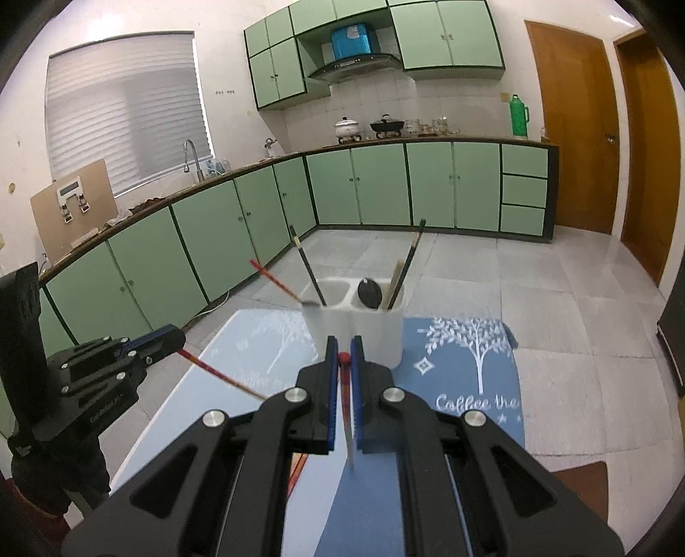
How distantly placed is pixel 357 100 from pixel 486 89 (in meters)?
1.27

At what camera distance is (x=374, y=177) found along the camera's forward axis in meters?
2.05

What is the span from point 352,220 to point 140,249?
5.834 ft

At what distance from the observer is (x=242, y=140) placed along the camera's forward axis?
7.197 feet

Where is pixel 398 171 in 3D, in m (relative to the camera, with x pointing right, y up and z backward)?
(0.440, 0.862, -1.925)

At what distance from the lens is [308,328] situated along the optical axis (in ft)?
1.30

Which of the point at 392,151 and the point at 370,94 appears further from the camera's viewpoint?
the point at 370,94

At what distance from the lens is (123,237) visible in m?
1.00

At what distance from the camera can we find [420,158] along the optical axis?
1786 millimetres

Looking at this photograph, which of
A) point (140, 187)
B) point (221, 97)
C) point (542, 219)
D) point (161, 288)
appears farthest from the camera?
point (221, 97)

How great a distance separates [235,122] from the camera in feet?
6.78

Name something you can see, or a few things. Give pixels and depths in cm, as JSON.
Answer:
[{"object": "two-tone blue mat", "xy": [463, 369], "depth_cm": 35.8}, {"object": "black spoon", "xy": [369, 294], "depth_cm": 38.4}, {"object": "white two-compartment holder", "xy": [385, 339], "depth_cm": 35.6}]

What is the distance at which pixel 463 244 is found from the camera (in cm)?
181.5

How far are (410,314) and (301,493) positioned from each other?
1115mm

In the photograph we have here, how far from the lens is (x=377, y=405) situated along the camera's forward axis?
0.245ft

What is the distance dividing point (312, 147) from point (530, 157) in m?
2.23

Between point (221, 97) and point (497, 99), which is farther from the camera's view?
point (221, 97)

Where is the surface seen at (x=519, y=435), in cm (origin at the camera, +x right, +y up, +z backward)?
(22.9, -20.1, -23.7)
